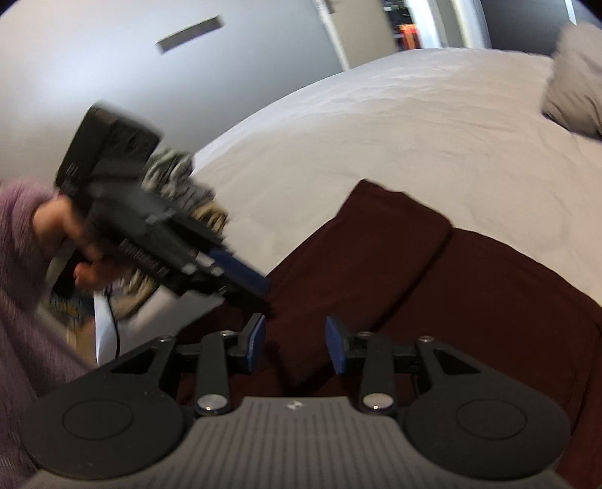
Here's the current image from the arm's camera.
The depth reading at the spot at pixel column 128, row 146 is eighteen centimetres.
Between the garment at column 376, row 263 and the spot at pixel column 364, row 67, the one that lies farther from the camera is the spot at pixel column 364, row 67.
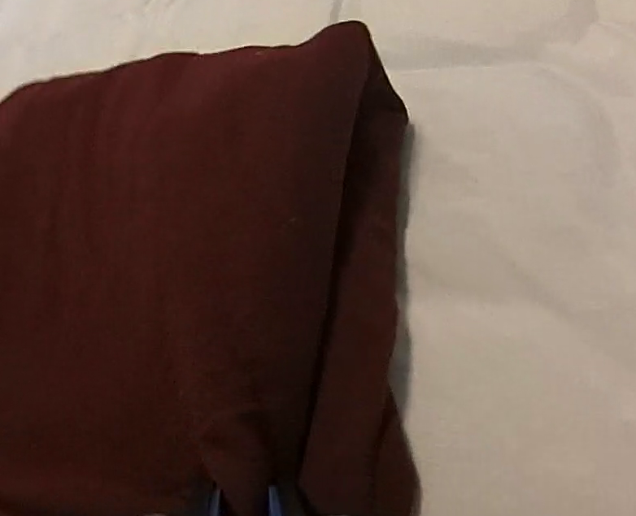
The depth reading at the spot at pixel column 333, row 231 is seventeen centimetres.
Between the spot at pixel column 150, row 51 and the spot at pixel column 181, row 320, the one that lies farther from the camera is the spot at pixel column 150, row 51.
